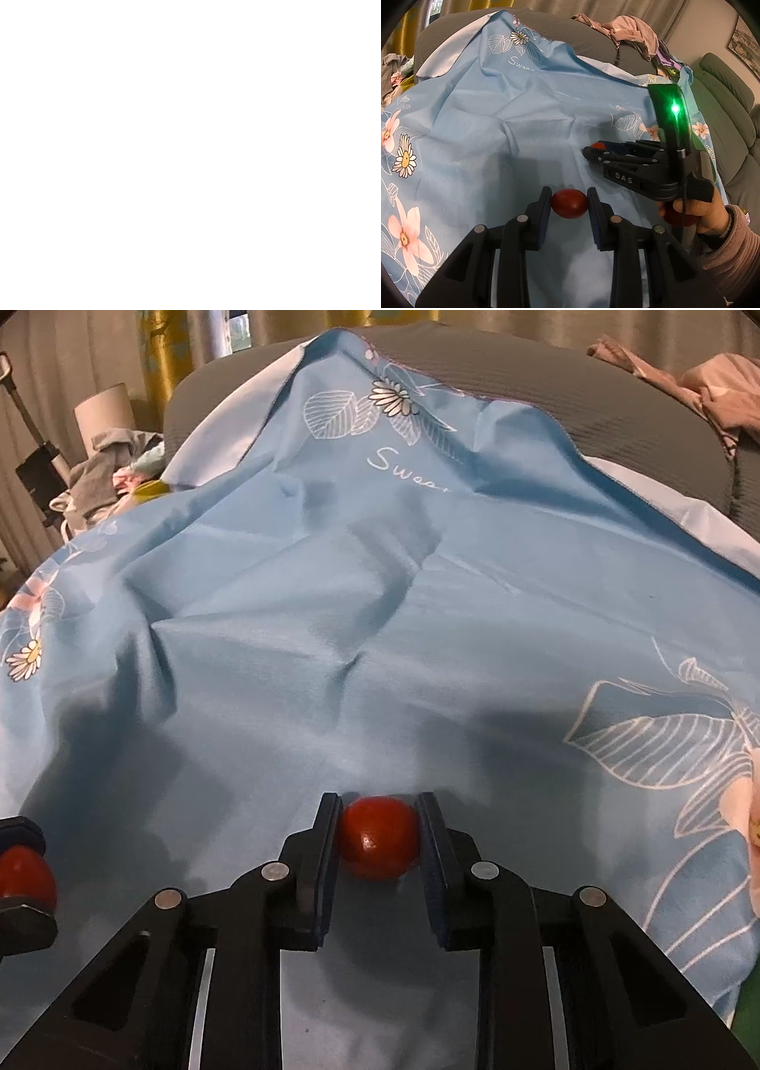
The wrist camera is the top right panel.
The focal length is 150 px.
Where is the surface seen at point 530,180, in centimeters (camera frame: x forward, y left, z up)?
(17.1, 4.9, -3.1)

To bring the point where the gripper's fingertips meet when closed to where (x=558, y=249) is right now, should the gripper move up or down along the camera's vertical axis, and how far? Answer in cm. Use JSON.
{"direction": "down", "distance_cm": 6.6}

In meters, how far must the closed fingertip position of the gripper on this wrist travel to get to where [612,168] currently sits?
0.05

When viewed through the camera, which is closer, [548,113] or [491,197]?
[491,197]

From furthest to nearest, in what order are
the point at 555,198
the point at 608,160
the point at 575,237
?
the point at 608,160 > the point at 575,237 > the point at 555,198

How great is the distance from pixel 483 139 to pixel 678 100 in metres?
0.20

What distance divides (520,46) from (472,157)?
37.6 centimetres

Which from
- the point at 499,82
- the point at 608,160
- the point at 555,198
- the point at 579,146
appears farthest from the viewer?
the point at 499,82

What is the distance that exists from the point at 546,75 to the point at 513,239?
40.2cm

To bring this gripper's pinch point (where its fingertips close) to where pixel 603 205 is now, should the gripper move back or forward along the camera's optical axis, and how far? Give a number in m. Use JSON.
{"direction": "back", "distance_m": 0.037}

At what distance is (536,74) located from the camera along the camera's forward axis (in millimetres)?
351

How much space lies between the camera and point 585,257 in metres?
0.13

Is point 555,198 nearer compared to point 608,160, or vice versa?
point 555,198

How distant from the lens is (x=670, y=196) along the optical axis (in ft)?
0.33

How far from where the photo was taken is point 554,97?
0.26m

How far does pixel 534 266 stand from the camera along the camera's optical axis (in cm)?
11.0

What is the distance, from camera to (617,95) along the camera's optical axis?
0.42 meters

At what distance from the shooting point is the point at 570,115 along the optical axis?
22.3cm

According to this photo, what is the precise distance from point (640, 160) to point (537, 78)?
288mm

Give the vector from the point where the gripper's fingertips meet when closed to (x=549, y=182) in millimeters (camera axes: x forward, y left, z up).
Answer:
(48, 27, 0)

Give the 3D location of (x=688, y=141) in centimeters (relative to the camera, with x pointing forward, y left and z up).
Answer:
(8.9, -9.6, 1.1)

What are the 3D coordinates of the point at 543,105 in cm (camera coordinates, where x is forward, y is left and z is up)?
(22.5, 4.4, 7.9)

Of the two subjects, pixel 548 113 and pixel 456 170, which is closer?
pixel 456 170

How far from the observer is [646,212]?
19.4 centimetres

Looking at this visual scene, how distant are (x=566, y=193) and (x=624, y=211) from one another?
11.9 cm

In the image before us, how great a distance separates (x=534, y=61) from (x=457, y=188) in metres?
0.40

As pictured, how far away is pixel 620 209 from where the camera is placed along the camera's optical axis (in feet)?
0.61
